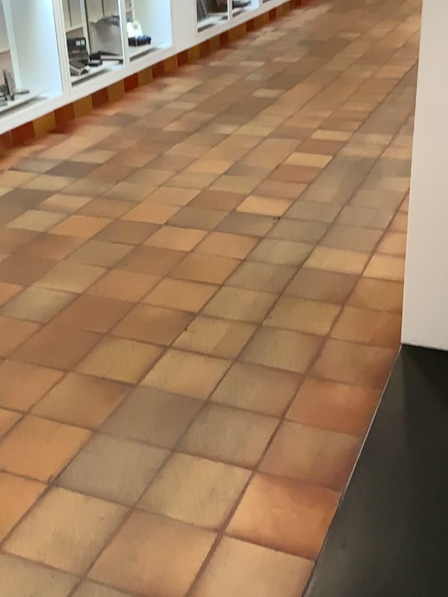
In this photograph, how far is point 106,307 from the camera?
10.3 feet

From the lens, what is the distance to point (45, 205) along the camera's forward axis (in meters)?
4.17

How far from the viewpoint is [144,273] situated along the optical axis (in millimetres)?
3407

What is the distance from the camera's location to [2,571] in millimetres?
1987

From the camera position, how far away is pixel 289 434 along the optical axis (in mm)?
2436

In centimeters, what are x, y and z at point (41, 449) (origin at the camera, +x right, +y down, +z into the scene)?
(-53, 44, 239)

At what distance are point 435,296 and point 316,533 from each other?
3.20 ft

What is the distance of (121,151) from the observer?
488 centimetres

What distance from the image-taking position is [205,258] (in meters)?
3.52

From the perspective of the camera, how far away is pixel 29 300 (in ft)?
10.6

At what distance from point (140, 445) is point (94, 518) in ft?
1.01

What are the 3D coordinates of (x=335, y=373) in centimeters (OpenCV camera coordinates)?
(37, 24, 271)

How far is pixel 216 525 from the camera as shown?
2.11 m

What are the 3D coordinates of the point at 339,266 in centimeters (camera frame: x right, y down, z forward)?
(48, -14, 341)

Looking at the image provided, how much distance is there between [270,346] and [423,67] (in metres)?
1.07
